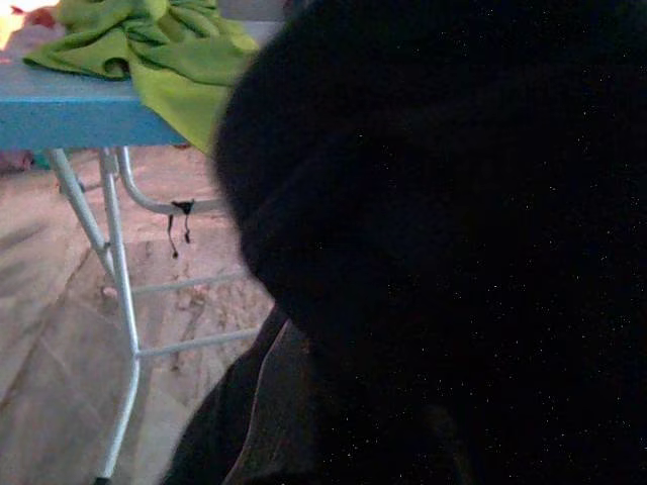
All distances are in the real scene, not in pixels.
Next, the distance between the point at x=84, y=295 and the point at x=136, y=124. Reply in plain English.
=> ~992 millimetres
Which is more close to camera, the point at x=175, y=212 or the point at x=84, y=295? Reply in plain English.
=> The nearer one is the point at x=175, y=212.
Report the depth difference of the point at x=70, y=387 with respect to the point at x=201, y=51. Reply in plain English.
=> The gap is 545 millimetres.
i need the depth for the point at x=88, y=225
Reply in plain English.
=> 711 millimetres from the camera.
